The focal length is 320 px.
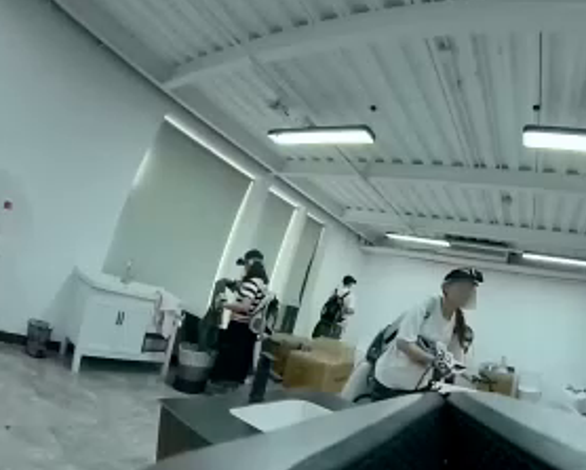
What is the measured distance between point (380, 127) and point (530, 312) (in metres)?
3.74

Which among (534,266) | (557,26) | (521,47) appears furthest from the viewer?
(534,266)

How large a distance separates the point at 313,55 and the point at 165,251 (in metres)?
2.62

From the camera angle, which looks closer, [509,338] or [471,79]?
[471,79]

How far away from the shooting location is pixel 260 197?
4.59 meters

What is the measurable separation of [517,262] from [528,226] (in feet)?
2.28

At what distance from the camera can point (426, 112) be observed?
2331 millimetres

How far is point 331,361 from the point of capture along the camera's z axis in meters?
3.78

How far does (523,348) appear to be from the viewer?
3.84 meters

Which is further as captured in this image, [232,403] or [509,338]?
[509,338]

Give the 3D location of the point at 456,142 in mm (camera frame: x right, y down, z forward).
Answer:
(1411, -865, 2534)

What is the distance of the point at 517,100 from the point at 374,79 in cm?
108.6

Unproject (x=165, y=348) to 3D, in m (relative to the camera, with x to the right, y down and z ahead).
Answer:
(-1.280, 1.069, 3.204)

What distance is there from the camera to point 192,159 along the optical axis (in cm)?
387.6

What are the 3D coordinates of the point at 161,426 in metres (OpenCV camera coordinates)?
(-0.449, 0.576, 0.972)

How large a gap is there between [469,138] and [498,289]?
3091 millimetres

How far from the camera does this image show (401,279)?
4.79 metres

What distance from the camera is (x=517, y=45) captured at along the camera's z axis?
4.357 ft

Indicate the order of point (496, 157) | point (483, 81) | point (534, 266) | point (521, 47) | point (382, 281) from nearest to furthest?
point (521, 47), point (483, 81), point (496, 157), point (534, 266), point (382, 281)

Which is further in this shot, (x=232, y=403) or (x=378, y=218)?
(x=378, y=218)

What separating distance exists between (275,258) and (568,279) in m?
4.62

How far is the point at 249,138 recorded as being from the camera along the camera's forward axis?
4.01m

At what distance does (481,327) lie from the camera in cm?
430.0
